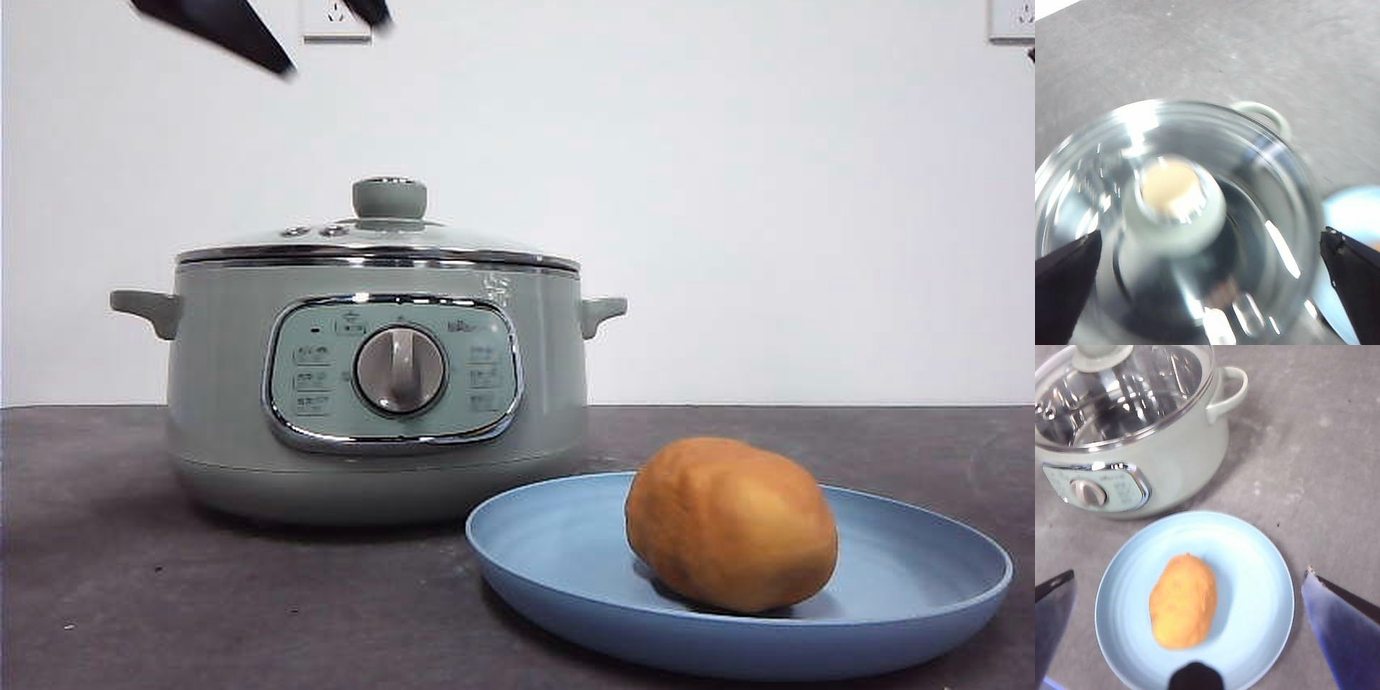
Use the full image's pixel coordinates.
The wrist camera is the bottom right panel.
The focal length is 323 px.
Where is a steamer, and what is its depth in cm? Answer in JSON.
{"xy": [1171, 453], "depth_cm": 34.3}
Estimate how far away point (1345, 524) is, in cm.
36.7
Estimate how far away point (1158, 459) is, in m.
0.338
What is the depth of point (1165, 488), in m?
0.371
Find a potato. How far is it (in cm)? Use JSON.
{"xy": [1183, 599], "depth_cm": 29.4}
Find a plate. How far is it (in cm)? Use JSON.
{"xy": [1257, 575], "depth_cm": 34.6}
